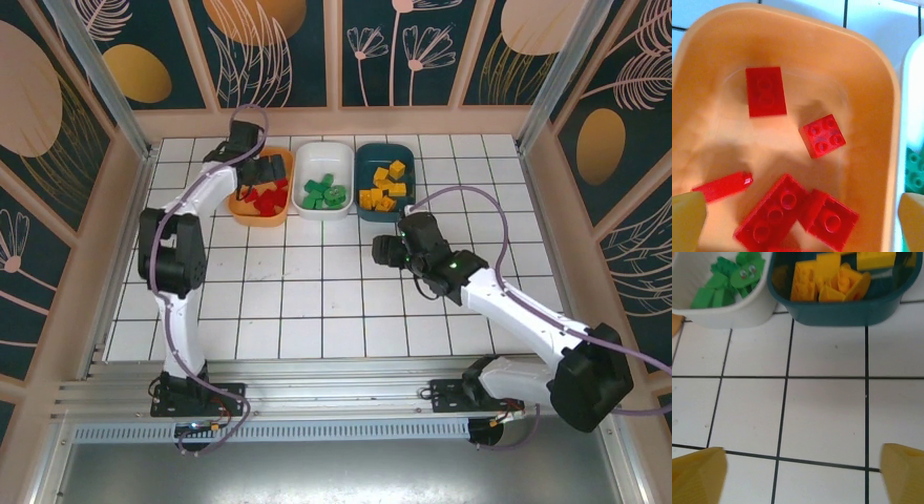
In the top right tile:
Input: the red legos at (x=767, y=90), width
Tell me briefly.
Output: Somewhere near 3.2cm.
